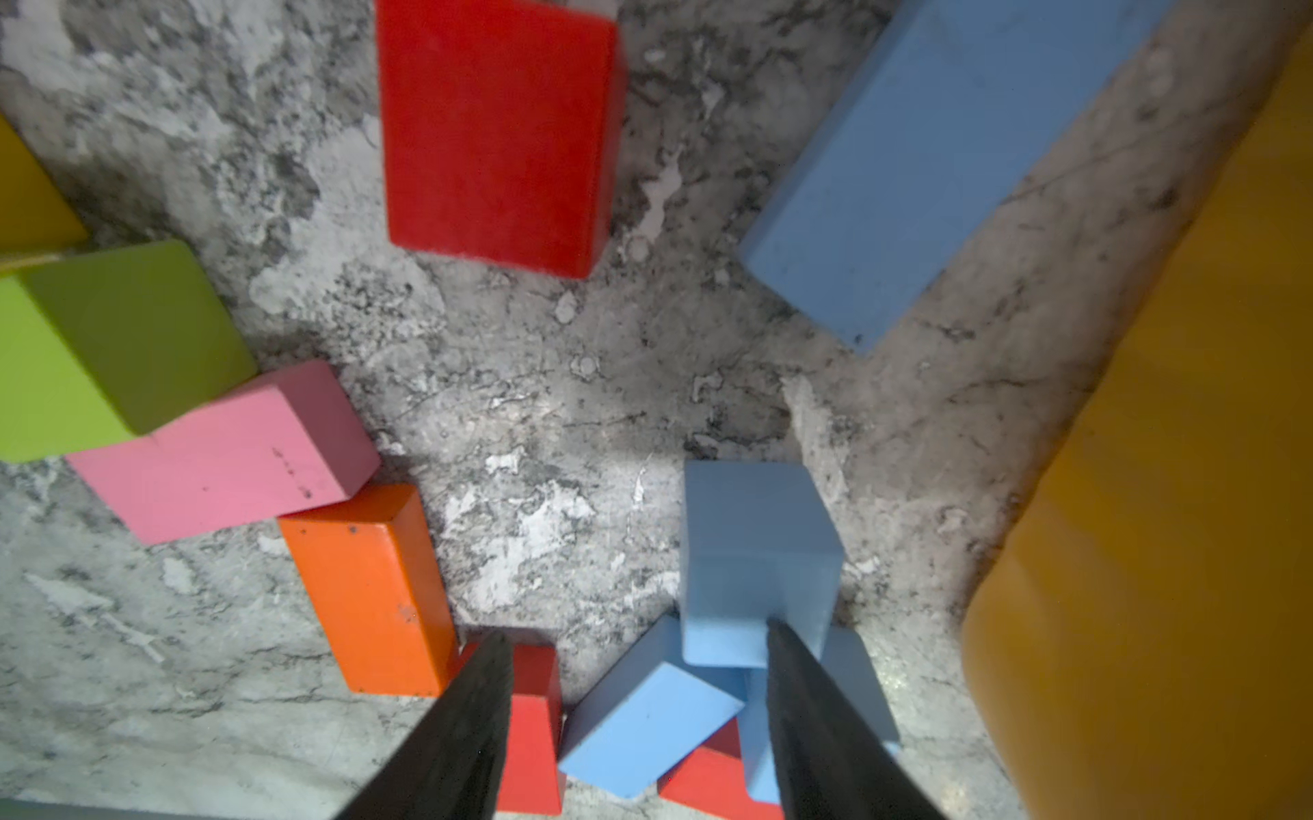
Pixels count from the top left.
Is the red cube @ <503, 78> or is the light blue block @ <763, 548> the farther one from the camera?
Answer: the light blue block
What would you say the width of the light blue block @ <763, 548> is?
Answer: 30 mm
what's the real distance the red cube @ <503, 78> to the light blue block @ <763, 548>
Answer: 82 mm
